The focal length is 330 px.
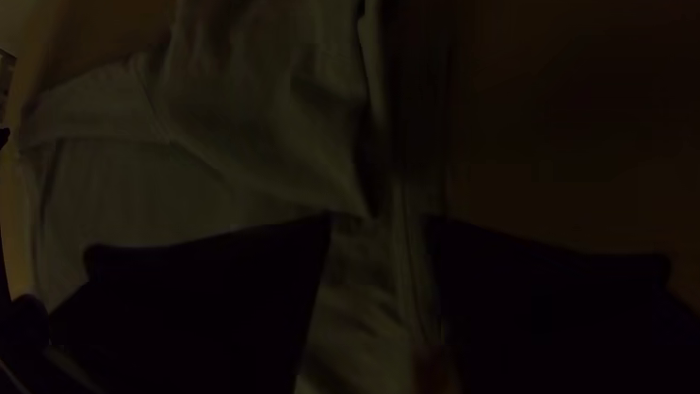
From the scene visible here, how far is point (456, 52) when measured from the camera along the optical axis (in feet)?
0.554

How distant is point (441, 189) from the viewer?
6.91 inches

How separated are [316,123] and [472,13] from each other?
11.8cm

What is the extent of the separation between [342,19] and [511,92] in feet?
0.344

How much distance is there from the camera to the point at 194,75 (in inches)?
7.78

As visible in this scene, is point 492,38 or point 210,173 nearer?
point 492,38

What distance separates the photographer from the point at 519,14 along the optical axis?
15.8 centimetres

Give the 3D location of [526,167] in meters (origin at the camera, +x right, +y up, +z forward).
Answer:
(0.098, 0.014, 0.161)

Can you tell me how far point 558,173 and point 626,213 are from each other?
0.189 feet

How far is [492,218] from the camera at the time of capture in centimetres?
16.7

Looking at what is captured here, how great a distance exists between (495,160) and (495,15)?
0.302 feet

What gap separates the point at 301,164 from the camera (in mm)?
174

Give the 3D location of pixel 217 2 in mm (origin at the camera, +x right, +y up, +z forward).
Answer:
(-102, 137, 192)

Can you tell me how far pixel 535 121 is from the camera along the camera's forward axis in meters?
0.159

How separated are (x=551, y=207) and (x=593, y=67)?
0.305 ft

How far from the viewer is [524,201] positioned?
16.2cm

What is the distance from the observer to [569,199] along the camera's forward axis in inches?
6.10

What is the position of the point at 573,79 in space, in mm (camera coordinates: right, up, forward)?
(134, 65, 151)

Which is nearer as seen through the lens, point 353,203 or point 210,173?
point 353,203

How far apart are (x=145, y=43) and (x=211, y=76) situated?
123 mm

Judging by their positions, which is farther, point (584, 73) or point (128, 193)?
point (128, 193)
